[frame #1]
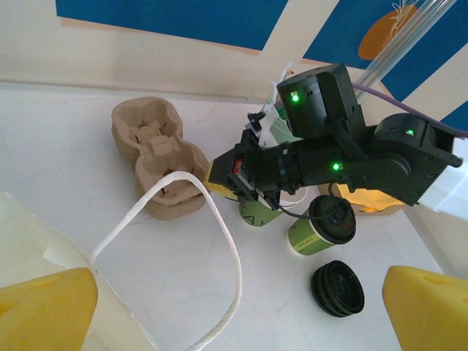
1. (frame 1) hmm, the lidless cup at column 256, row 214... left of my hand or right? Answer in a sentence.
The answer is right.
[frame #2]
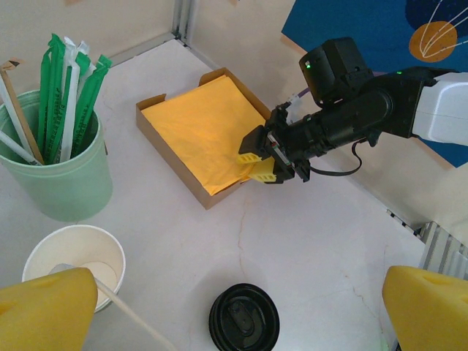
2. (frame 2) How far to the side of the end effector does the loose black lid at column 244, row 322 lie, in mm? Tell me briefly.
Approximately 11 mm to the right.
